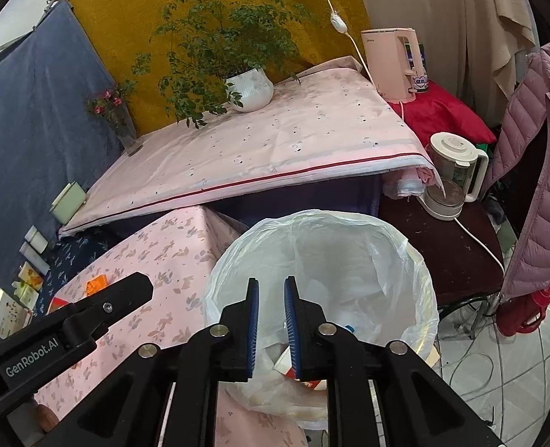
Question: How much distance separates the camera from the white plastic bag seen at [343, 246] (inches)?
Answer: It's roughly 12.9in from the lens.

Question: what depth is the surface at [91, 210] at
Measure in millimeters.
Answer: Looks like 644mm.

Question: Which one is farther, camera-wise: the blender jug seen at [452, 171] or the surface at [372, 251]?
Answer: The blender jug seen at [452, 171] is deeper.

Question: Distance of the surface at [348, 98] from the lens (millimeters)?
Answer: Its depth is about 550mm.

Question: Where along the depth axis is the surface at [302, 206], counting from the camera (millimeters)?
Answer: Maybe 642mm.

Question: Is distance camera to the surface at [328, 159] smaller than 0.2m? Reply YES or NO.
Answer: NO

